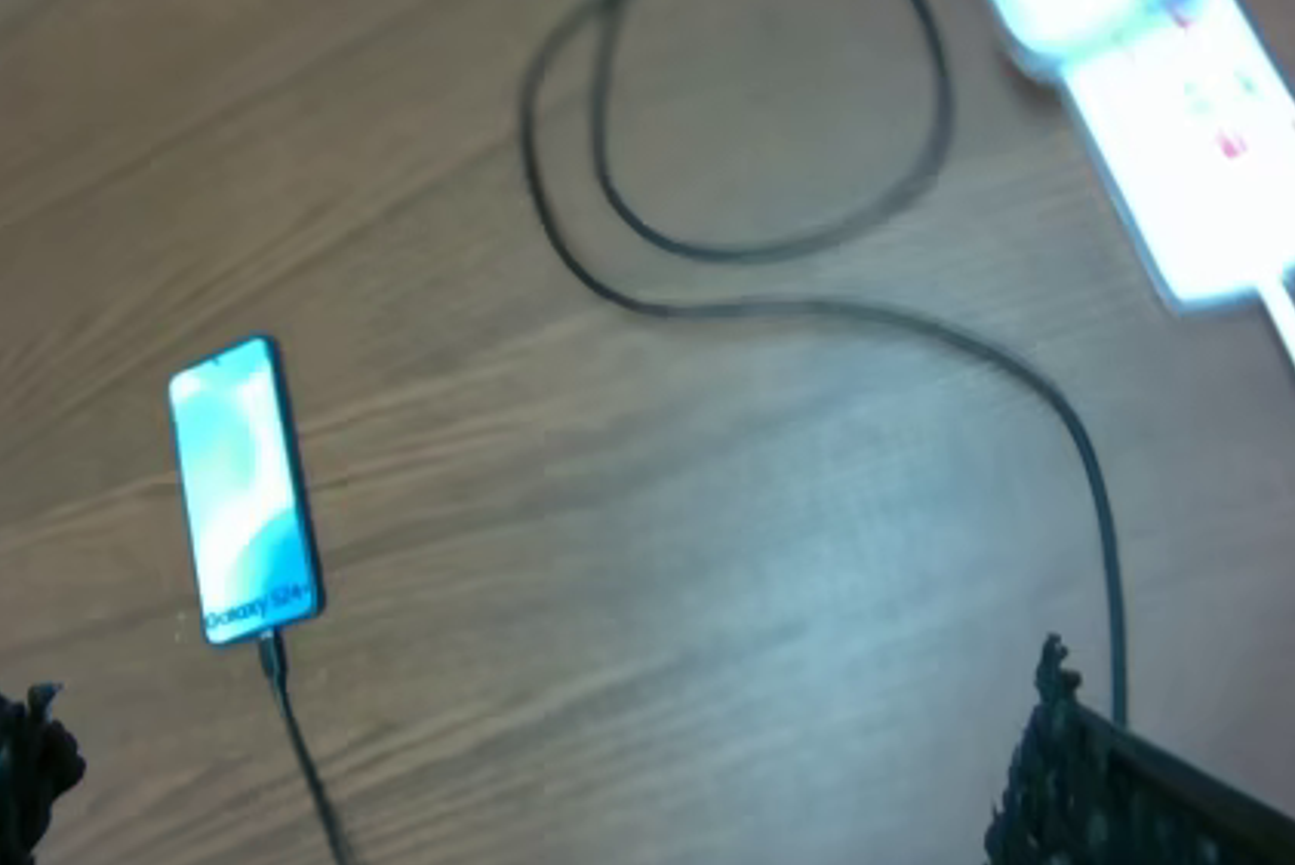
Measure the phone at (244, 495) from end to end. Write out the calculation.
Actual span ≈ 16.1 cm
Opposite edges: (222, 351), (267, 634)
Span in the image = √((267 − 222)² + (634 − 351)²) = 287 px
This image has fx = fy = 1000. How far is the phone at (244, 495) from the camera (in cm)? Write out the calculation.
Depth = focal length × actual span ÷ span in the image = 1000 × 16.1 ÷ 287 = 56.1 cm
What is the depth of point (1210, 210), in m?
0.36
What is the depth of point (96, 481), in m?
0.60
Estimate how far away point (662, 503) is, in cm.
45.3
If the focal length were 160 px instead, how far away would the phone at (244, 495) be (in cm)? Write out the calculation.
Depth = focal length × actual span ÷ span in the image = 160 × 16.1 ÷ 287 = 9.0 cm
